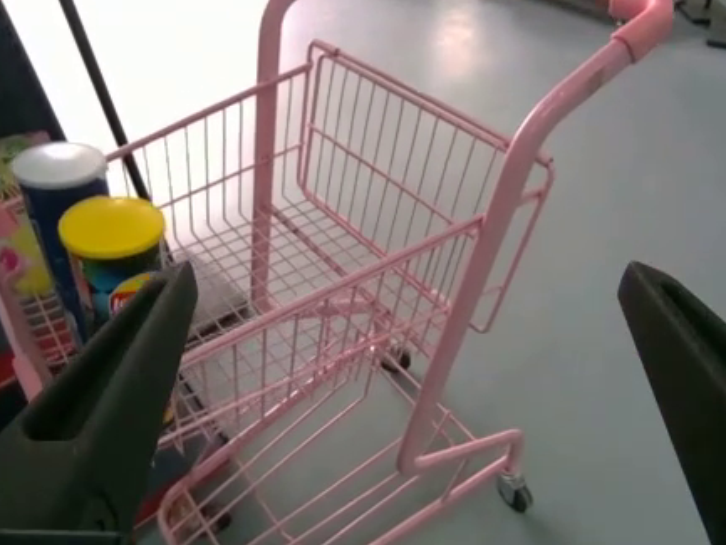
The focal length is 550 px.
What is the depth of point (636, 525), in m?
1.03
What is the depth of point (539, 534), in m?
1.02
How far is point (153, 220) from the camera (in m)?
0.37
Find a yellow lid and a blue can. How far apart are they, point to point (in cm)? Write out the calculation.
Yellow lid: pixel (113, 227), depth ≈ 35.9 cm
Blue can: pixel (59, 168), depth ≈ 41.6 cm
Offset in the image plane ≈ 8.7 cm
Depth offset = 41.6 − 35.9 = 5.7 cm
Straight-line distance = √(offset in the image plane² + depth offset²) = √(8.7² + 5.7²) = 10.4 cm
